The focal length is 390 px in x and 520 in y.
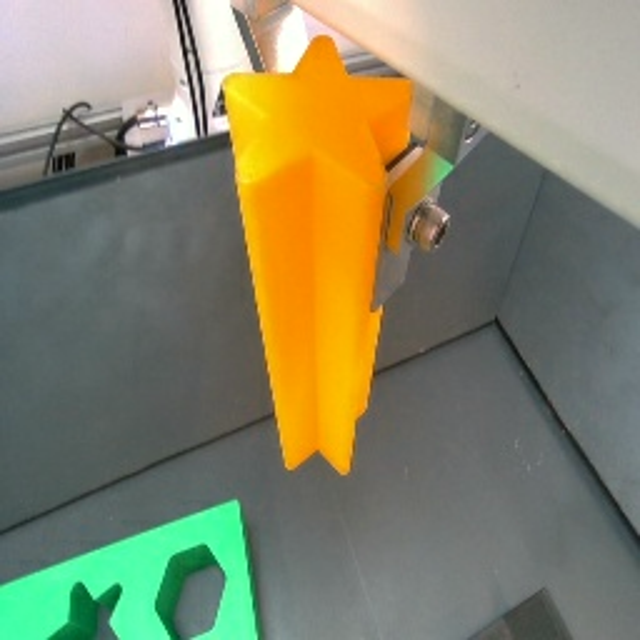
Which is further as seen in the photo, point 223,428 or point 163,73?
point 163,73

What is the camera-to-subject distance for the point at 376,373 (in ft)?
1.459

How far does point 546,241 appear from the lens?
1.463 feet

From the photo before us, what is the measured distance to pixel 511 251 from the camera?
467mm

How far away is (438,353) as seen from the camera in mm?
460

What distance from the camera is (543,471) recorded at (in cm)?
39.1

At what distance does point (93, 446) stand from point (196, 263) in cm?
16.1

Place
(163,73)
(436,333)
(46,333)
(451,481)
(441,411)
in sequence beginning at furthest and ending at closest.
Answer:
(163,73)
(436,333)
(441,411)
(451,481)
(46,333)

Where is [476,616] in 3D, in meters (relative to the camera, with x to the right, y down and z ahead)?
(0.139, 0.187, 0.329)

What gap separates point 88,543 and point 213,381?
156 millimetres

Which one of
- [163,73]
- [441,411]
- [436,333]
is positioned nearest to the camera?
[441,411]

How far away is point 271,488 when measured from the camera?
1.250ft

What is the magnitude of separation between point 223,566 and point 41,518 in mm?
198

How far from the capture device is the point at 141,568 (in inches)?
11.77

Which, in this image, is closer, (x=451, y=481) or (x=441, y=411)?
(x=451, y=481)

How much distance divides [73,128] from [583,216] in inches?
31.32

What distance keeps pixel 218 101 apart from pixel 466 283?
349 mm

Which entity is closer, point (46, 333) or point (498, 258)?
point (46, 333)

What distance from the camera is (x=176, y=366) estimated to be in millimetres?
379

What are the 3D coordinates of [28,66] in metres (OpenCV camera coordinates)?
(-0.519, -0.353, 0.711)

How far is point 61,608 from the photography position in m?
0.286

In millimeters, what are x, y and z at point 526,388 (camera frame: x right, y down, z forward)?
(240, 56, 437)

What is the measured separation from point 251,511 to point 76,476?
0.166m
